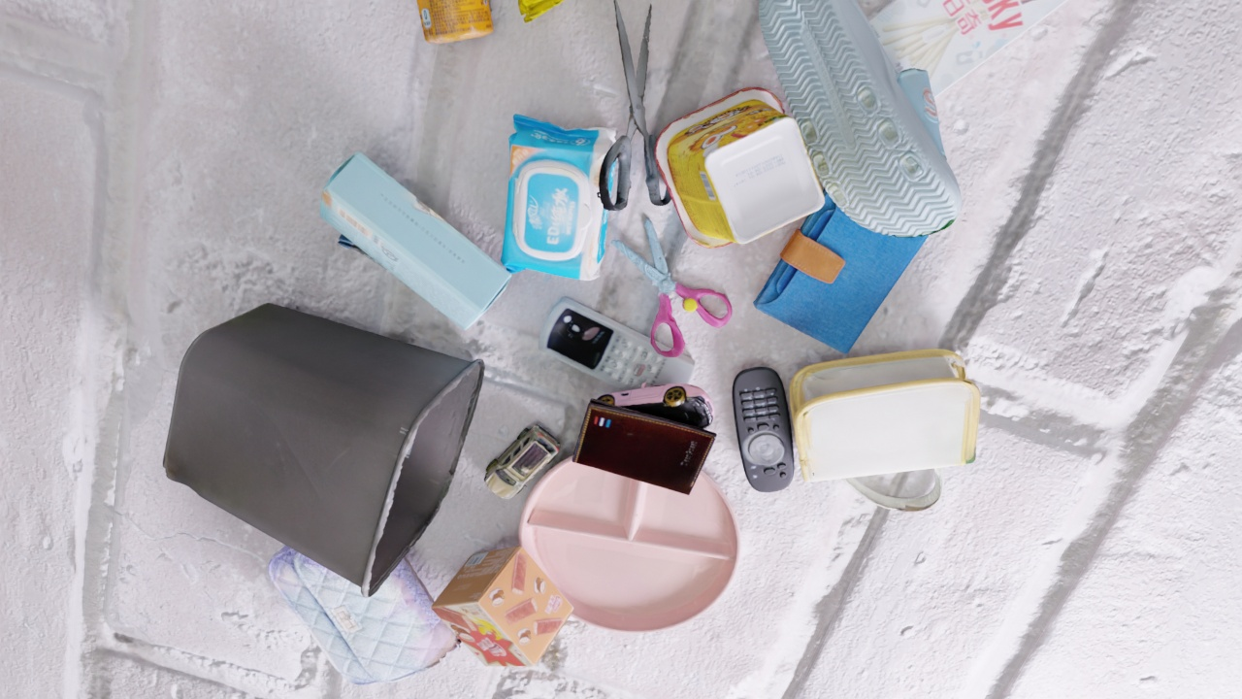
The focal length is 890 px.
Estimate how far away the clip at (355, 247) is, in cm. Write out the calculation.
Opposite edges: (338, 236), (381, 266)
Real span: about 4.9 cm
Span in pixels = sqrt((381 - 338)^2 + (266 - 236)^2) = 52 px
Depth = focal length * real span / span in pixels = 890 * 4.9 / 52 = 83.9 cm
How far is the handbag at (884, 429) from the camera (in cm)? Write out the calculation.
Opposite edges: (790, 417), (979, 417)
Real span: about 18.0 cm
Span in pixels = 979 - 790 = 189 px
Depth = focal length * real span / span in pixels = 890 * 18.0 / 189 = 84.8 cm
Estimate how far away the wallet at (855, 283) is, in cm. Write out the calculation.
Opposite edges: (754, 304), (926, 238)
Real span: about 16.5 cm
Span in pixels = sqrt((926 - 754)^2 + (304 - 238)^2) = 184 px
Depth = focal length * real span / span in pixels = 890 * 16.5 / 184 = 79.8 cm
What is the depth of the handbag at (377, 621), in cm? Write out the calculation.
Opposite edges: (287, 546), (386, 682)
Real span: about 18.0 cm
Span in pixels = sqrt((386 - 287)^2 + (682 - 546)^2) = 168 px
Depth = focal length * real span / span in pixels = 890 * 18.0 / 168 = 95.4 cm
